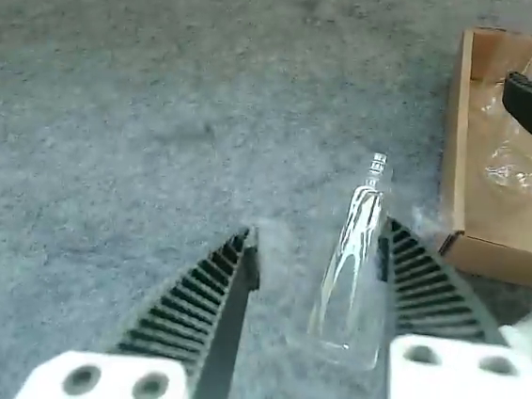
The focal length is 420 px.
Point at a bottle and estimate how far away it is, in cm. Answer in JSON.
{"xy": [341, 328], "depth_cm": 21.6}
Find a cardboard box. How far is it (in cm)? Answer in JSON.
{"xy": [492, 220], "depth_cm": 24.3}
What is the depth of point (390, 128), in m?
0.28
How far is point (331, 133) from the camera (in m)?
0.28
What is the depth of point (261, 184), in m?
0.27
